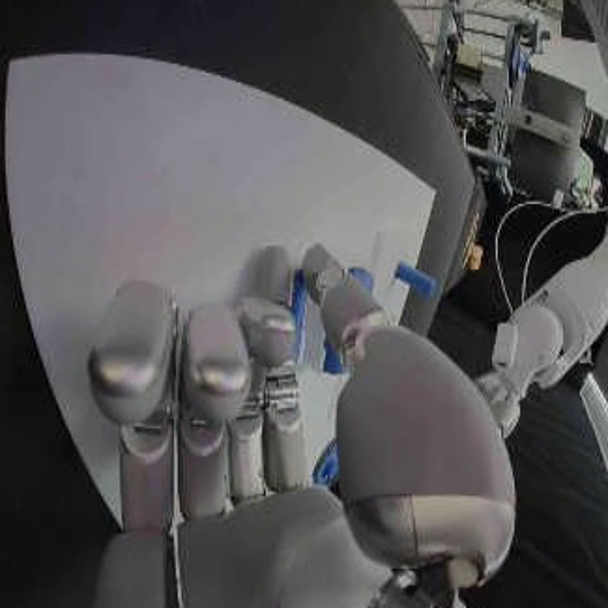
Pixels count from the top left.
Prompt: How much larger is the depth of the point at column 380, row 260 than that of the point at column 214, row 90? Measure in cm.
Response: 15.2 centimetres.

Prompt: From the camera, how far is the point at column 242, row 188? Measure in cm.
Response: 10.4 centimetres.

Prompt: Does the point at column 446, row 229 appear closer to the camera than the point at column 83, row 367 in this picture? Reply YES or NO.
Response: NO.

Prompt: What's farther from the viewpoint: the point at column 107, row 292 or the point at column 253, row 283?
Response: The point at column 253, row 283.

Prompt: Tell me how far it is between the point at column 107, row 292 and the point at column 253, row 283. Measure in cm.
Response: 6.9 centimetres.

